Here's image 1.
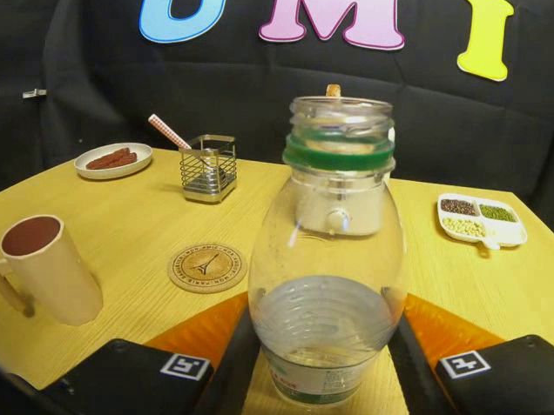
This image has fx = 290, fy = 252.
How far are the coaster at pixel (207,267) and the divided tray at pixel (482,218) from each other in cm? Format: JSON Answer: {"value_cm": 41.0}
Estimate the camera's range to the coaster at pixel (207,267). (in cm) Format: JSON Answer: {"value_cm": 30.6}
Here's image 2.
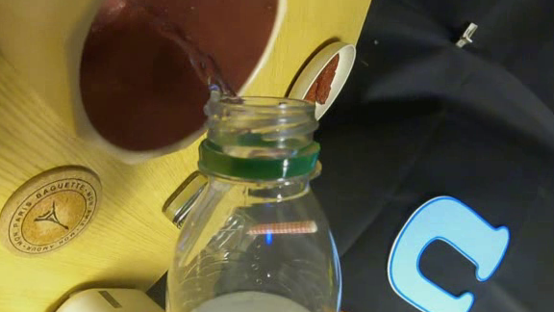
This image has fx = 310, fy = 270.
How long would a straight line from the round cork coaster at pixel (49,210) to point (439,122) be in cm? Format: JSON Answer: {"value_cm": 90.5}
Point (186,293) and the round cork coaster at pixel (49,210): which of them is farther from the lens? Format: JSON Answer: {"value": "round cork coaster at pixel (49,210)"}
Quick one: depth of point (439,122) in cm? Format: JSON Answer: {"value_cm": 81.3}
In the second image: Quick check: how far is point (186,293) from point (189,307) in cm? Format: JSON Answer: {"value_cm": 0.5}
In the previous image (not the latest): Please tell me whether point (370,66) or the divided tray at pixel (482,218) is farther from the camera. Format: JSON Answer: {"value": "point (370,66)"}
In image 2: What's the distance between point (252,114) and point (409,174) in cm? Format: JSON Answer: {"value_cm": 73.4}
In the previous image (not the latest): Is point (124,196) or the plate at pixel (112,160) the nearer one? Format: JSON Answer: {"value": "point (124,196)"}
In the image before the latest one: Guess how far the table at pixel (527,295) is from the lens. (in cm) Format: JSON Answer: {"value_cm": 22.5}
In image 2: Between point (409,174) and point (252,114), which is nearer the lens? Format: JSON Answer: {"value": "point (252,114)"}
